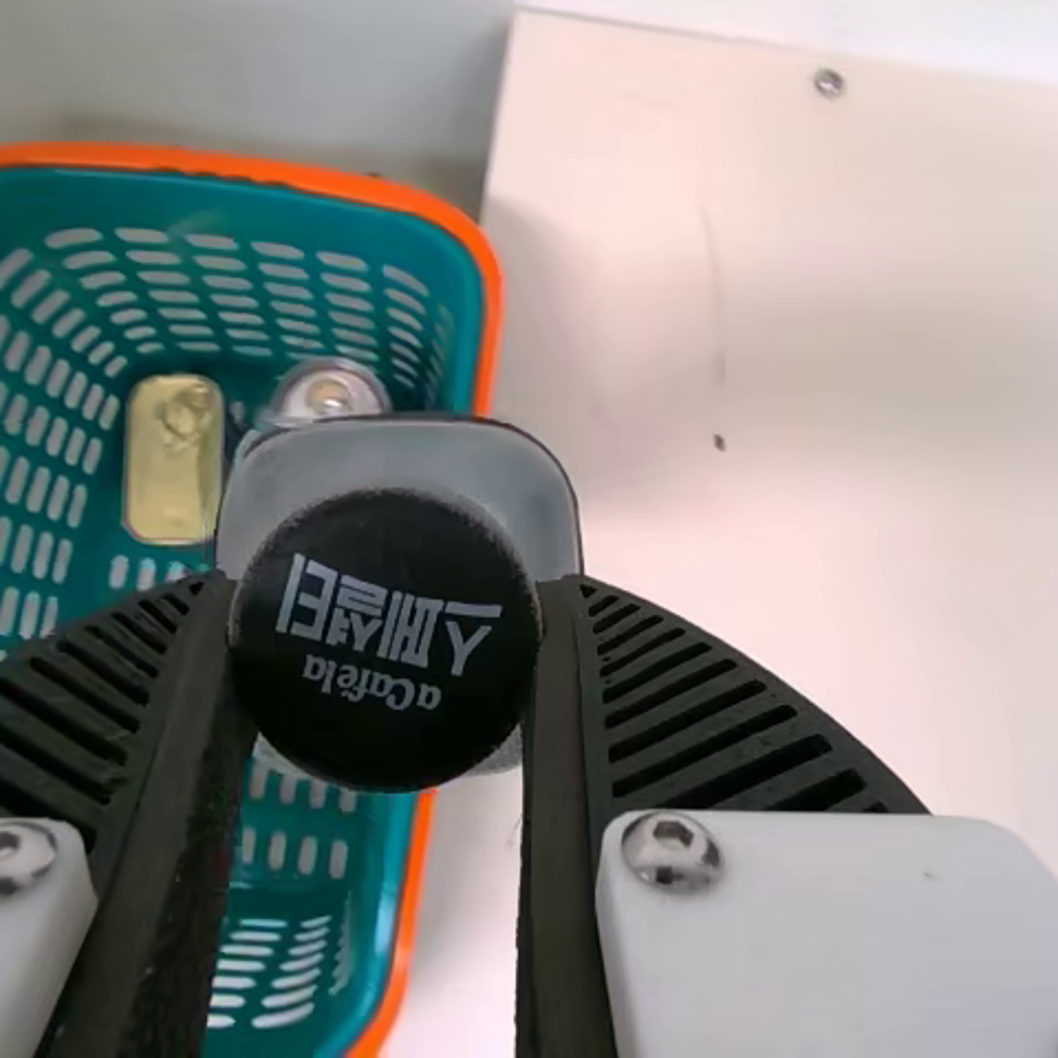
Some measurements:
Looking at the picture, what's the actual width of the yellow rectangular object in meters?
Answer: Probably around 0.055 metres.
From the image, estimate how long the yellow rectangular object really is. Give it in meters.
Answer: My estimate is 0.100 metres.
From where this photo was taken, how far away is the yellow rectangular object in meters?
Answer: About 0.491 metres from the camera.
